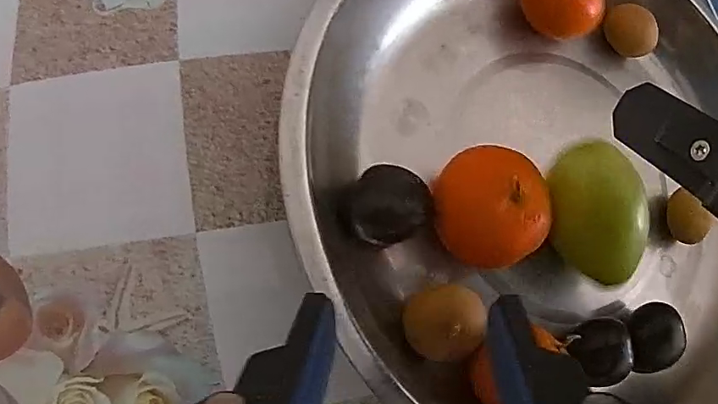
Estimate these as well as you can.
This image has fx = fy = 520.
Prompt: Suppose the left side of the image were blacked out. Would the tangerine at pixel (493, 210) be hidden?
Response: no

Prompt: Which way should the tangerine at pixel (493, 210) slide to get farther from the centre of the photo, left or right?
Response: right

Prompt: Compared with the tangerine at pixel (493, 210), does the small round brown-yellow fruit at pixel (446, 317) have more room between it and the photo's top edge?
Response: yes

